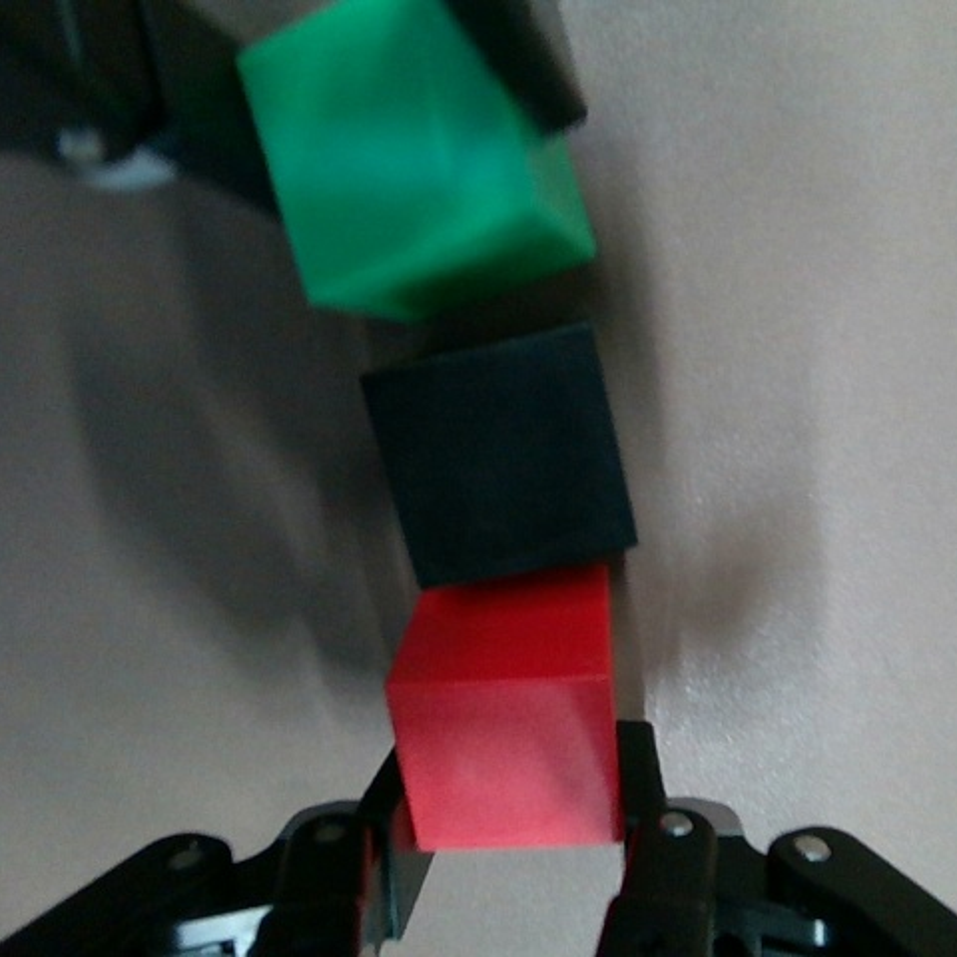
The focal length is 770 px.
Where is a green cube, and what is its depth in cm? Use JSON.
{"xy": [427, 200], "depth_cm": 10.2}
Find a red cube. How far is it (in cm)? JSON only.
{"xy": [499, 686], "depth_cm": 12.0}
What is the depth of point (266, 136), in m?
0.103
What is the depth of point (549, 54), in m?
0.103
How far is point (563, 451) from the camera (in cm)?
11.5
